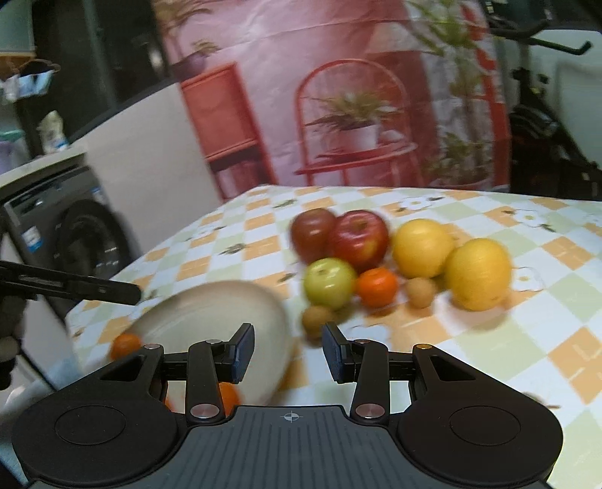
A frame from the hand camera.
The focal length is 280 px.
Query: Would pushing the small brown fruit @ 421,291 to the left, as seen from the camera, move it toward the green apple?
Result: Yes.
Query: Would light from a torch held at the green apple have to travel right or left across the picture to reach the small brown fruit @ 421,291?
Result: Right.
Query: Suppose another picture is butted against this photo's left edge. Is the plate @ 207,311 nearer that shared border than the opposite edge?
Result: Yes.
